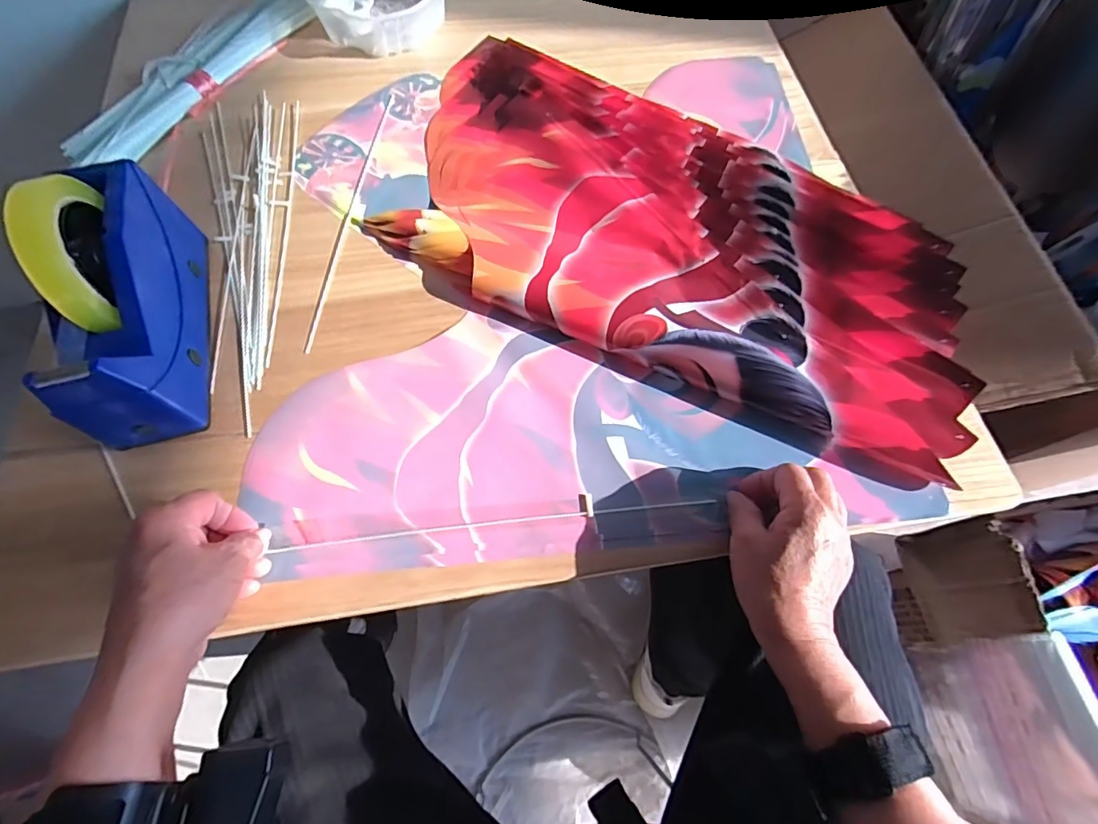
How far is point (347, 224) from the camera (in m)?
0.493
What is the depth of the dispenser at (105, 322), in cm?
37.6
